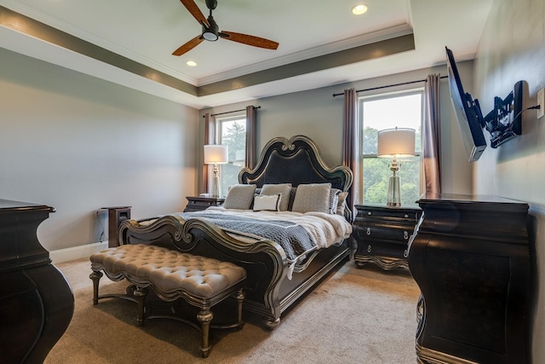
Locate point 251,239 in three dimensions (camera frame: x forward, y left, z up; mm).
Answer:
(2072, 163, -454)

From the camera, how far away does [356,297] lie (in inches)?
101

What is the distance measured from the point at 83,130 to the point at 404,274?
4.85 m

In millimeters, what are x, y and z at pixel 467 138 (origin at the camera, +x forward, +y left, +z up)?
(2121, -1560, 348)

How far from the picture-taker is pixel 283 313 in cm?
222

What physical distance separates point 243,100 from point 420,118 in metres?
3.12

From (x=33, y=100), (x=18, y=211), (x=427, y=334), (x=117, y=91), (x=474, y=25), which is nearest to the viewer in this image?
(x=18, y=211)

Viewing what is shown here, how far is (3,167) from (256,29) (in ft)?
11.5

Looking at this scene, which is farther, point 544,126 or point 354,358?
point 354,358

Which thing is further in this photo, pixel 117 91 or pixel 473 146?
pixel 117 91

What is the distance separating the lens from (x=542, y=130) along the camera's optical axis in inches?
48.6

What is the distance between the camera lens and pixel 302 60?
12.9 feet

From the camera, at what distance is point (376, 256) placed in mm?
3352

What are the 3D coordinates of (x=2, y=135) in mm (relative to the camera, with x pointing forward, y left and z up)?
(3197, 3268, 566)

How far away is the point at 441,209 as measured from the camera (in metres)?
1.47

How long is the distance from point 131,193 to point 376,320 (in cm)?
417

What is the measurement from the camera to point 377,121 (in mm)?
4066

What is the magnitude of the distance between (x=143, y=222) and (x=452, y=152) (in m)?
3.87

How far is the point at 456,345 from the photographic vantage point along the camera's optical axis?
1389 mm

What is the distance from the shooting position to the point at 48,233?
3.55 meters

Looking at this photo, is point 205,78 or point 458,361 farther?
point 205,78

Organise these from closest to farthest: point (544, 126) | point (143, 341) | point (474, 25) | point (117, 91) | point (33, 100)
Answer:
point (544, 126), point (143, 341), point (474, 25), point (33, 100), point (117, 91)

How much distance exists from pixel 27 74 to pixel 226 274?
3784mm
